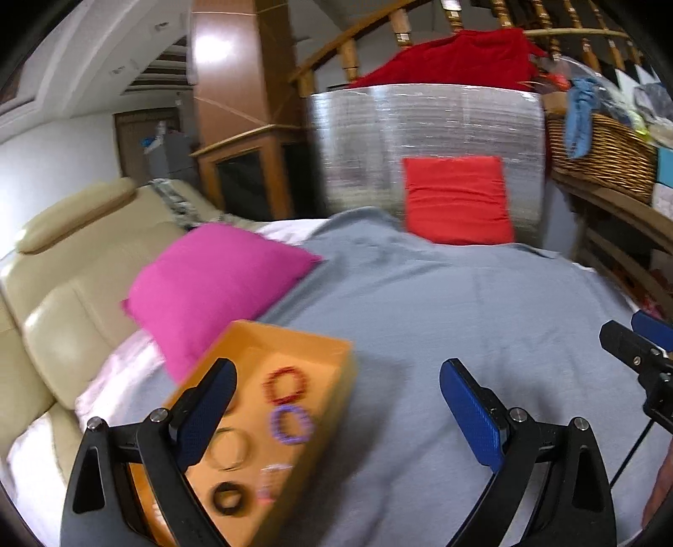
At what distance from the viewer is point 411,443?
24.7cm

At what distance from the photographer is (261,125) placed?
82.2 centimetres

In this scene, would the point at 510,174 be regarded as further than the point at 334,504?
Yes

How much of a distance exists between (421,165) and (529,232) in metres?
0.550

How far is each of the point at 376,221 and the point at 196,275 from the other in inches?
20.70

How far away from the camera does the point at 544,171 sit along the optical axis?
713 mm

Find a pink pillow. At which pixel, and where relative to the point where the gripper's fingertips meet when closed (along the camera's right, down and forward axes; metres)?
[215,282], offset (-0.227, -0.047, 0.318)

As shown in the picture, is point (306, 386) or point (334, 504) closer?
point (334, 504)

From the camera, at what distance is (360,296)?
1.741 feet

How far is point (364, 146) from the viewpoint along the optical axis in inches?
37.34

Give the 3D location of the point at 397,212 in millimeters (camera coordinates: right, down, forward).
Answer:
(262, -331, 1060)

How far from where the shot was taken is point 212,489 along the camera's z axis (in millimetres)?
211

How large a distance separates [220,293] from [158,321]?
13.5cm

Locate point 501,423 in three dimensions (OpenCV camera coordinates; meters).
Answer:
(0.052, 0.043, 0.061)

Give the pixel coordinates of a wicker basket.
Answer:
[602, 156]

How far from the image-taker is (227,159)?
924 mm

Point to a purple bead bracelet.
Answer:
(291, 426)

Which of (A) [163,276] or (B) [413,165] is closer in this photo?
(A) [163,276]

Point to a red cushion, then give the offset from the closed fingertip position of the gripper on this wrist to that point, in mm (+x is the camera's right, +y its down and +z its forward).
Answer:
(457, 200), offset (424, -346, 672)

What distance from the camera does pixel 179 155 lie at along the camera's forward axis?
327.2 cm

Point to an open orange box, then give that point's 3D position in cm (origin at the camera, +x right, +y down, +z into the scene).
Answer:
(295, 349), at (-6.1, 9.0, 37.2)

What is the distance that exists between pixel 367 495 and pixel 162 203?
3.495 feet

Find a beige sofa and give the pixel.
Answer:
(55,295)
